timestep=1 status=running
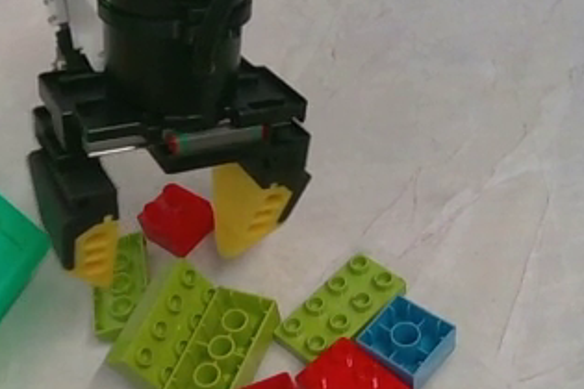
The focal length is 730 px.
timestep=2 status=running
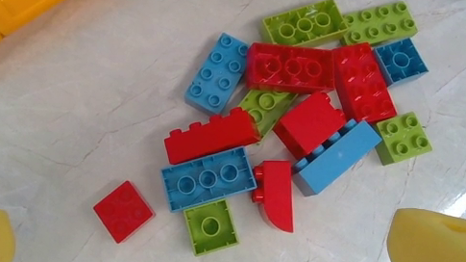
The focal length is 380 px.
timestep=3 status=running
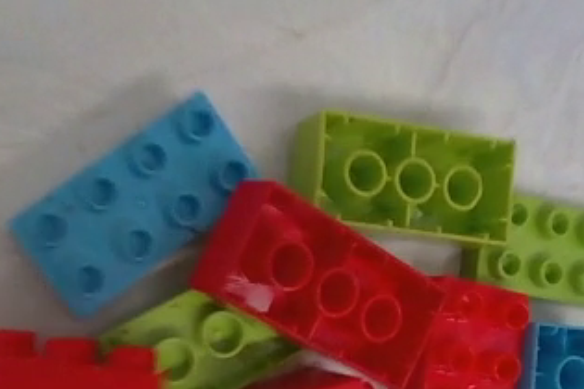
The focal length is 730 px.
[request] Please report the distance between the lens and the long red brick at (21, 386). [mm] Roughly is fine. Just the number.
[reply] 166
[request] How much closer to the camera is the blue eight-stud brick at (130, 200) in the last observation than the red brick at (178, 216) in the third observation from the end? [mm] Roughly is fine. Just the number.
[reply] 220
